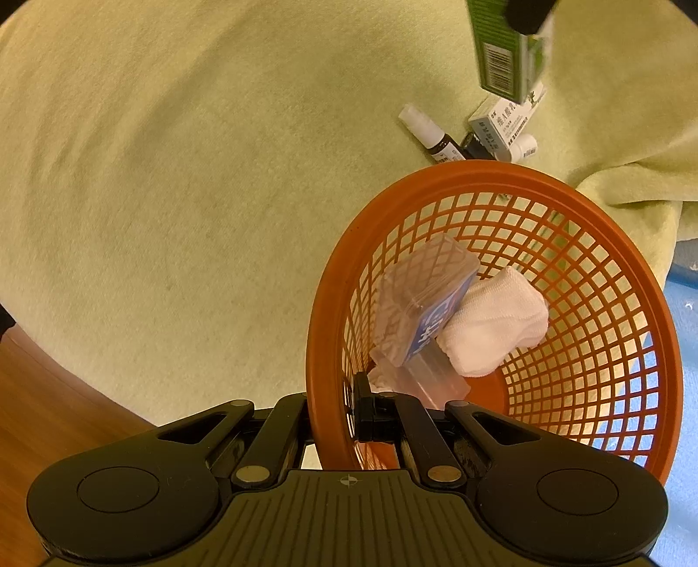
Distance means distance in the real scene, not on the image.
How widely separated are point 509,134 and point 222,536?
36.5 cm

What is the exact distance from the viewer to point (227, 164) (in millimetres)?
264

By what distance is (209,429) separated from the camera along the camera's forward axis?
0.252ft

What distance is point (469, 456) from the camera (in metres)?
0.070

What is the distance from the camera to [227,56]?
24.1cm

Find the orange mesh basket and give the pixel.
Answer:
[580,209]

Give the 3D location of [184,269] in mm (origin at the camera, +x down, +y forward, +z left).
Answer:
(-28, 274, 149)

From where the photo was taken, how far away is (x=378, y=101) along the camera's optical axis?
0.934 ft

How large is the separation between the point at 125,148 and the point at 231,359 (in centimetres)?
23.8

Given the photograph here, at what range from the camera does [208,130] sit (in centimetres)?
25.3

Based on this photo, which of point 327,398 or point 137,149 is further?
point 137,149

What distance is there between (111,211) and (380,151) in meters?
0.269

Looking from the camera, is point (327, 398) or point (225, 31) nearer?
point (327, 398)

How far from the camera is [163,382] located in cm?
28.6

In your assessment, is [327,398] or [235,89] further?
[235,89]

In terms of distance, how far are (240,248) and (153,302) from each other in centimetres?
9.9

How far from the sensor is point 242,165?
0.878 ft

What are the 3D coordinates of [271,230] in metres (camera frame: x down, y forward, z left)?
(-0.063, 0.287, 0.069)
